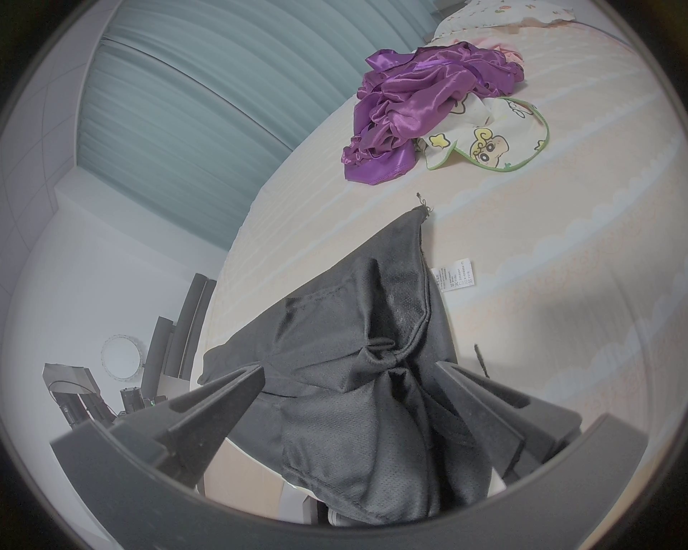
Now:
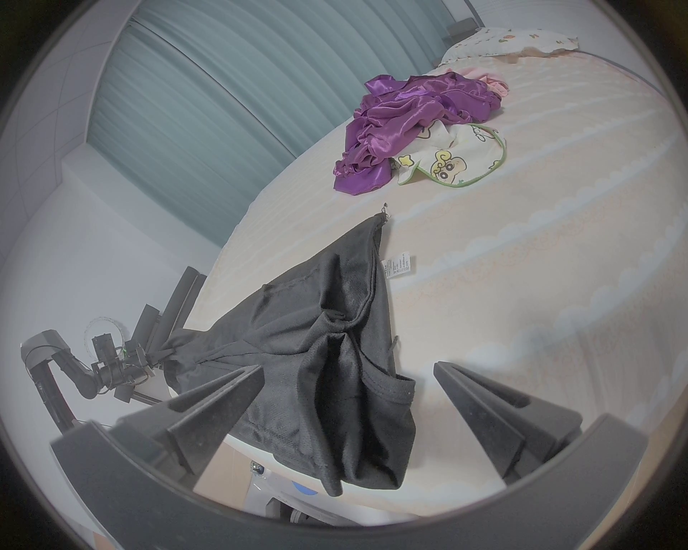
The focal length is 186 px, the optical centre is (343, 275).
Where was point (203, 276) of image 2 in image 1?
[212, 281]
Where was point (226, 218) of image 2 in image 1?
[229, 220]
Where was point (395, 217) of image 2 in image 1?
[435, 210]
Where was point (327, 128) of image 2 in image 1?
[321, 116]
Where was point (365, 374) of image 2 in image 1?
[435, 418]
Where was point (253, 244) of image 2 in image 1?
[261, 248]
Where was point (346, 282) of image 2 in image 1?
[388, 296]
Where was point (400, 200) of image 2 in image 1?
[438, 188]
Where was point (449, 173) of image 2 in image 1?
[491, 155]
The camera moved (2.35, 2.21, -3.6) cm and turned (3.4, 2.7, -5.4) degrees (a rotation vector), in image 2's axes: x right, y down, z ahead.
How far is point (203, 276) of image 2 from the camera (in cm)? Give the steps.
Same point in image 1: (212, 281)
Lens distortion: too large to triangulate
Depth ≈ 192.8 cm
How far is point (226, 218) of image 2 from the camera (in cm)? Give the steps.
Same point in image 1: (229, 220)
Lens distortion: too large to triangulate
Depth ≈ 185.8 cm
